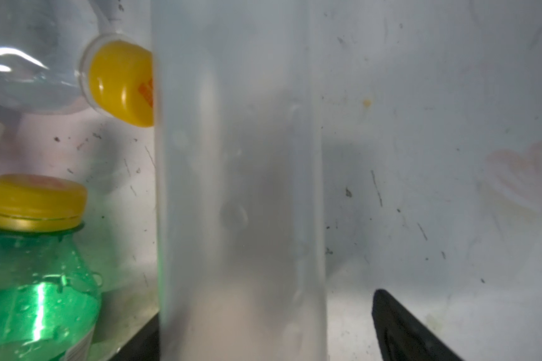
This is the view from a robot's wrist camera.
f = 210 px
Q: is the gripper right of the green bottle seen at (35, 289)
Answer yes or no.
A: yes
